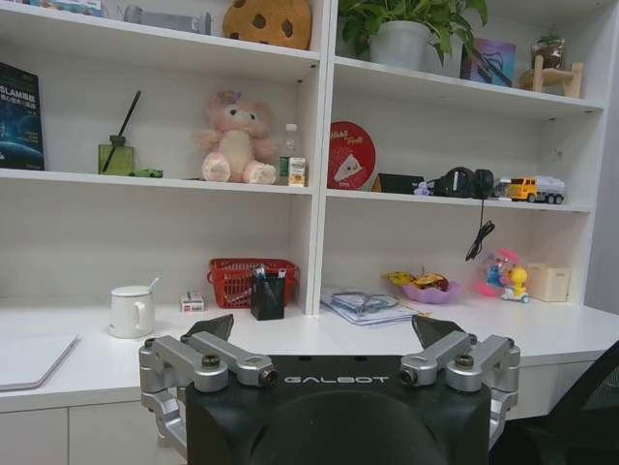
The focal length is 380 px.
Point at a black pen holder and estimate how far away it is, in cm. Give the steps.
Location: (267, 291)
Edges: (267, 275), (267, 320)
Span in pixels = 320 − 275 = 45 px
Physical span ≈ 11.6 cm
Depth = focal length × physical span ÷ span in pixels = 380 × 11.6 ÷ 45 = 98.0 cm
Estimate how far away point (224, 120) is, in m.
1.066
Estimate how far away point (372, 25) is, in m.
1.019
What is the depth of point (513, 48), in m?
1.212
